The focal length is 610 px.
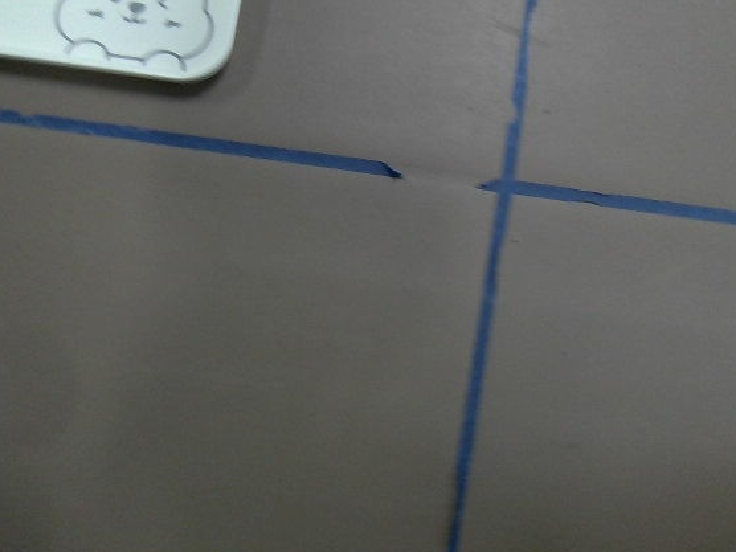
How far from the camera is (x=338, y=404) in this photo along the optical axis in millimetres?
414

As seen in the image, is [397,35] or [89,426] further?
[397,35]

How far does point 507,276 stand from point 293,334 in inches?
6.03

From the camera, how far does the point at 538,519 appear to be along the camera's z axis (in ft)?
1.334

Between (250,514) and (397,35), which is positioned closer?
(250,514)

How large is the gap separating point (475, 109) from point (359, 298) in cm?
15.7

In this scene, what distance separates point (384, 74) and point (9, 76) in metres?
0.267

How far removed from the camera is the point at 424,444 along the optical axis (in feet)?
1.350

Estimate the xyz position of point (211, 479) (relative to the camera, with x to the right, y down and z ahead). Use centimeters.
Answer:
(-10.5, 13.7, 41.0)

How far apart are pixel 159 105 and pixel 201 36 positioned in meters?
0.058

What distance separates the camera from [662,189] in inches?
16.85

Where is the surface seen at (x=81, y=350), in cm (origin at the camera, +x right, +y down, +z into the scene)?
(-19.6, 5.1, 41.8)

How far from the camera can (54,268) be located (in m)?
0.424

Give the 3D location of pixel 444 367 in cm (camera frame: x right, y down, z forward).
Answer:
(5.2, 6.2, 41.7)

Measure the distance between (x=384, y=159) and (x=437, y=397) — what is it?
0.555 feet

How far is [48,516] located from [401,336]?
0.265m

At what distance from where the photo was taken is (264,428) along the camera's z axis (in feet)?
1.355

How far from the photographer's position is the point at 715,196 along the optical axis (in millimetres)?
427

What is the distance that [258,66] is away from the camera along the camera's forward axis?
0.438 m

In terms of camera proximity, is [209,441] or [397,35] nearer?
[209,441]

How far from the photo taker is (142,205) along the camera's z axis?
0.428 m
